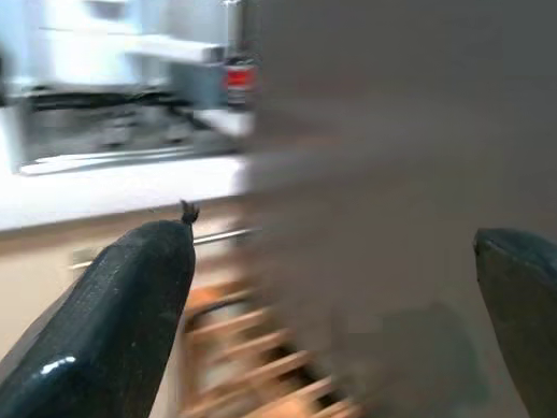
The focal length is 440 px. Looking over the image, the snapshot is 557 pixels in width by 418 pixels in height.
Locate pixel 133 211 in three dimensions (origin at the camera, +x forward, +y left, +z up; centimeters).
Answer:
(50.8, 16.5, -0.3)

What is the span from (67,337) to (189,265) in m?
0.04

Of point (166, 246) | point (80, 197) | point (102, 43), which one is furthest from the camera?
point (102, 43)

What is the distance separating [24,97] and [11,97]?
2.6cm

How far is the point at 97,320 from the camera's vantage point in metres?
0.06

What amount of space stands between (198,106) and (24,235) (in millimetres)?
538

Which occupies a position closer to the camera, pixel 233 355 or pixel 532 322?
pixel 532 322

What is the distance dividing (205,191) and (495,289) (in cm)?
47.9

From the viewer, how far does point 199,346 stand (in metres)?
0.58

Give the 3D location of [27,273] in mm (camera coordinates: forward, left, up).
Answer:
(479, 267, -69)

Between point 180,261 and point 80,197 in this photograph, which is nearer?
point 180,261

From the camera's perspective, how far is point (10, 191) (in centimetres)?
44.5

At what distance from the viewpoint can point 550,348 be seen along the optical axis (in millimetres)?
70

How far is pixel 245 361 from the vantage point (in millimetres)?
495

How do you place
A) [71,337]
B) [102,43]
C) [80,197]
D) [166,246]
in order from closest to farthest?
[71,337], [166,246], [80,197], [102,43]

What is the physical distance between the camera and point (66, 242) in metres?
0.49

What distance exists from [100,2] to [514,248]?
0.80 meters

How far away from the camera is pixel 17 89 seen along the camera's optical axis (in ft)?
2.92

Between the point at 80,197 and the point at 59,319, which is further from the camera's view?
the point at 80,197

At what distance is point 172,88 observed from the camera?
3.028 feet

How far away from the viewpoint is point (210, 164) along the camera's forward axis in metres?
0.56

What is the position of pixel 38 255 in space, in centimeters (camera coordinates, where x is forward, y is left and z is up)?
(47.7, 25.5, -4.9)

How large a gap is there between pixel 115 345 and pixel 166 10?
943mm
